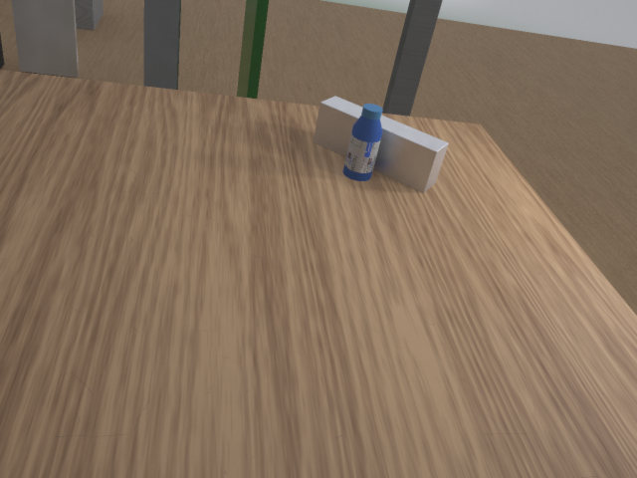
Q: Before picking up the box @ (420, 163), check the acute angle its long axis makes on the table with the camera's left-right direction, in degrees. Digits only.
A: 34
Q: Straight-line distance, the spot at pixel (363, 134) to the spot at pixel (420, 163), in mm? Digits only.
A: 103
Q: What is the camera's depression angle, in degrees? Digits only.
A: 34
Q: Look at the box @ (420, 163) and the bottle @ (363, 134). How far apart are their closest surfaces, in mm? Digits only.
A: 11
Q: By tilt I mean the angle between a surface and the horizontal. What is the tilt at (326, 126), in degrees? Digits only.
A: 90
